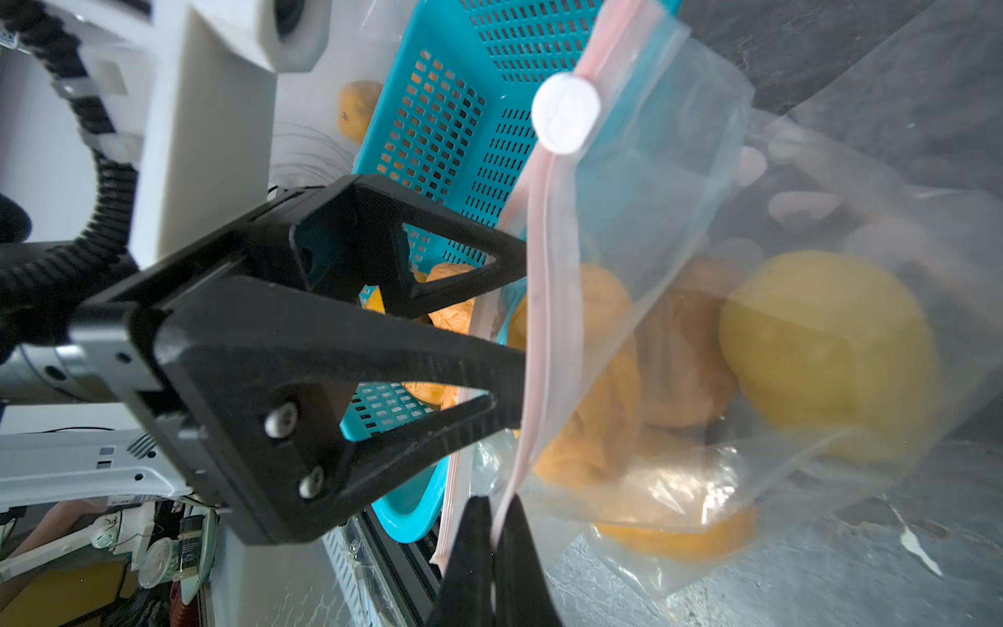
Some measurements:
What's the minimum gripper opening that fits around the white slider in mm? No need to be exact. 16 millimetres.
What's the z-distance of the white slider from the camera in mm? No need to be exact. 80 millimetres.
